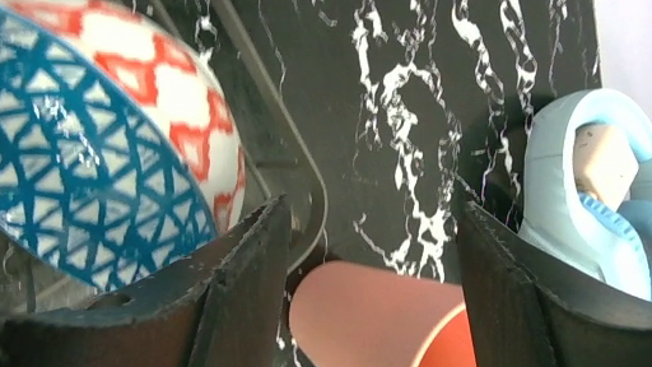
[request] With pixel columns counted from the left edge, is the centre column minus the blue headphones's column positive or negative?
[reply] negative
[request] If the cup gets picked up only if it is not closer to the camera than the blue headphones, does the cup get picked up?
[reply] no
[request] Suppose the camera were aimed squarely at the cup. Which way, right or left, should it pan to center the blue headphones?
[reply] right
